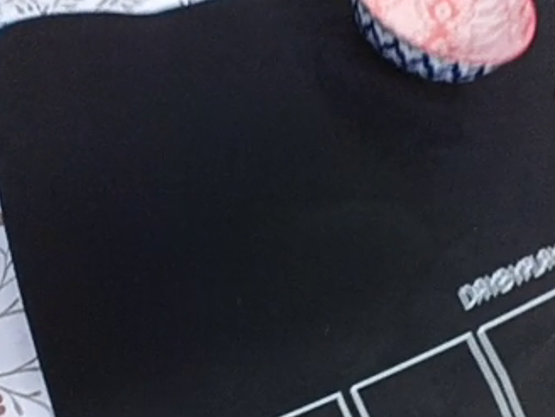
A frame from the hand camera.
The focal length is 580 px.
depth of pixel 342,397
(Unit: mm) 262
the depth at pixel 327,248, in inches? 11.5
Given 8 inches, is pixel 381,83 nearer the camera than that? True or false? False
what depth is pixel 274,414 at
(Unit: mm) 254
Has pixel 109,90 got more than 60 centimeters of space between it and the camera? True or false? False
